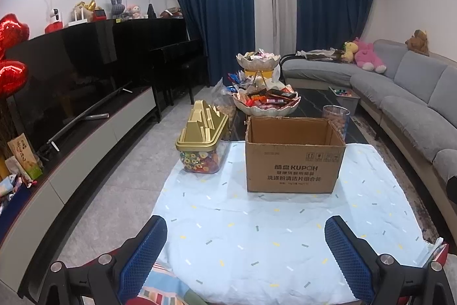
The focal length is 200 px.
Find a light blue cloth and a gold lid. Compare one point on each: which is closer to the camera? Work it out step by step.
Light blue cloth: pixel (256, 251), depth ≈ 39.4 cm
Gold lid: pixel (201, 134), depth ≈ 54.7 cm
Comparison: 39.4 < 54.7
Closer to the camera: light blue cloth
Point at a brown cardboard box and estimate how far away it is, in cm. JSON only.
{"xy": [292, 155], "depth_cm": 44.6}
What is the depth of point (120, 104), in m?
1.37
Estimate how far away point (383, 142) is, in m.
1.43
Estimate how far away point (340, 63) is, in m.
2.09
